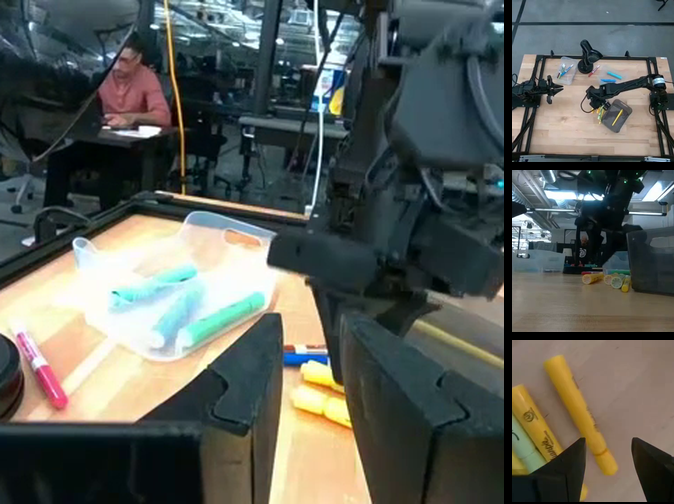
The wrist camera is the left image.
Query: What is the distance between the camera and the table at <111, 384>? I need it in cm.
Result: 37.5 cm.
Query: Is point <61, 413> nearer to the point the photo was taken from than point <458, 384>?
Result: No.
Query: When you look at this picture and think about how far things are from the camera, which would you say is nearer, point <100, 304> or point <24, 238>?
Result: Point <100, 304>.
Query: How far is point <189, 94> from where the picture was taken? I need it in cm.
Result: 337.0 cm.
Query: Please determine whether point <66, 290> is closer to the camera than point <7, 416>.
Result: No.
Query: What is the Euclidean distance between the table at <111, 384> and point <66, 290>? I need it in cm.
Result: 18.6 cm.
